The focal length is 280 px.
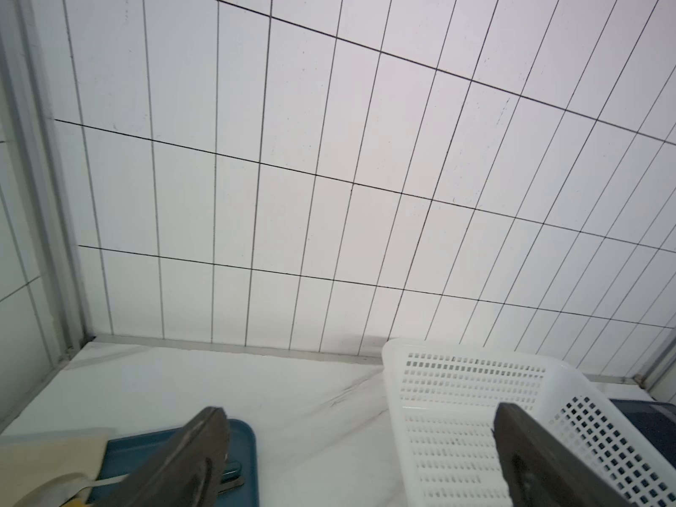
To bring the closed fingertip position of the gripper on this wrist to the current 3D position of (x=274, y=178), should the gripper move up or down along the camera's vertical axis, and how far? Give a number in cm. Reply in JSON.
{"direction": "up", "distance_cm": 15.0}

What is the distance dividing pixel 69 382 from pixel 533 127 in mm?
737

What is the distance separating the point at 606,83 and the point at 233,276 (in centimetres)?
61.5

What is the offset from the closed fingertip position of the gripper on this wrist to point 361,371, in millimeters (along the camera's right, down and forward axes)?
(40, 145, 407)

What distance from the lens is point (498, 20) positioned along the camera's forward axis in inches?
13.88

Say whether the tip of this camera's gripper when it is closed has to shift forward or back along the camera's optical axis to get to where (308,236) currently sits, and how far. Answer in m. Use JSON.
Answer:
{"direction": "forward", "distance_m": 0.350}

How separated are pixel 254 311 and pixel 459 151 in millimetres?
403

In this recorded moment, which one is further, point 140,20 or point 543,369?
point 543,369

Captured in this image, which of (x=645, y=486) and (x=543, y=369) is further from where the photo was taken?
(x=543, y=369)

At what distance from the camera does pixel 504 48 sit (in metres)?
0.366

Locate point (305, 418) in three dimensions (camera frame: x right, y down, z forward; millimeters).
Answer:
(-46, 222, 410)

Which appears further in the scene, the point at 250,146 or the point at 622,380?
the point at 622,380

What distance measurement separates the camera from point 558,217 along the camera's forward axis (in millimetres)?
482

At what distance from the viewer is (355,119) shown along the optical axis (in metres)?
0.384

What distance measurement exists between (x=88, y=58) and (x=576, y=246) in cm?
77.6

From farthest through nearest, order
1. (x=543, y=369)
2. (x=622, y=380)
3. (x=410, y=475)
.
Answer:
(x=622, y=380)
(x=543, y=369)
(x=410, y=475)

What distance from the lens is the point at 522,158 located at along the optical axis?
42.9 centimetres

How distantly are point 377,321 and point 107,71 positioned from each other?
510 mm

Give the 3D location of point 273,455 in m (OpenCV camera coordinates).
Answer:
(-0.081, 0.238, 0.360)

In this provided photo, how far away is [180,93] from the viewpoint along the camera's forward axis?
0.356 meters

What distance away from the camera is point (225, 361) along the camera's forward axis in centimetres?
46.7

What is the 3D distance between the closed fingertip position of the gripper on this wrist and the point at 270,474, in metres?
0.325

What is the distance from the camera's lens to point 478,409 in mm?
466

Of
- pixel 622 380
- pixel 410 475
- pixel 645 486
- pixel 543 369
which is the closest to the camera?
pixel 410 475

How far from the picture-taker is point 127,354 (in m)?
0.445

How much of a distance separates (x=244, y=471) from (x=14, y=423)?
281 mm

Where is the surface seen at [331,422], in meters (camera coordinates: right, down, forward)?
(-0.009, 0.229, 0.412)
